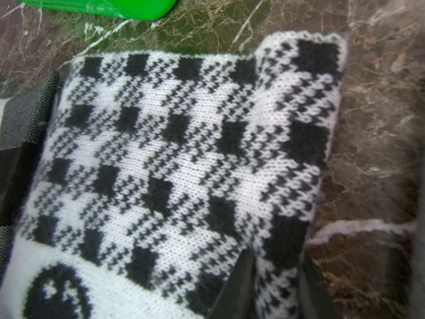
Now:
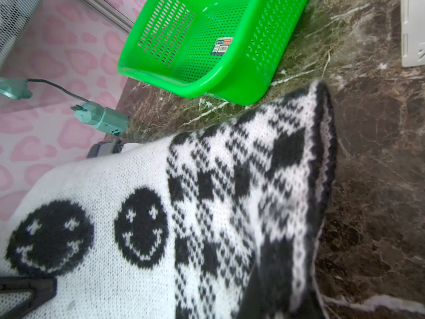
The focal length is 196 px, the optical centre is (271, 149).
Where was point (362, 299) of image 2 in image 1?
[315, 232]
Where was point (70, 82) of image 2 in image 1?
out of view
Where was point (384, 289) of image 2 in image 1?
[338, 214]
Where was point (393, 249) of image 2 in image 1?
[347, 165]
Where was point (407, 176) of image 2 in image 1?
[359, 77]
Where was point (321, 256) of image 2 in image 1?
hidden
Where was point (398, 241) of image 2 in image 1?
[351, 155]
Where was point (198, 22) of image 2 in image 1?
out of view
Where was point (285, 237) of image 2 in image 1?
moved
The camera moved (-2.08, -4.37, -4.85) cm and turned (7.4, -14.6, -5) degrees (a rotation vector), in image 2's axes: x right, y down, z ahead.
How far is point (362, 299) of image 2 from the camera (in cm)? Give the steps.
Same point in image 1: (315, 232)
Lens distortion: small, but non-square pixels can throw off triangulation
Depth ≈ 15.6 cm
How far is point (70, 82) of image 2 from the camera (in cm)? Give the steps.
Same point in image 1: out of view, so can't triangulate
Depth ≈ 58.8 cm
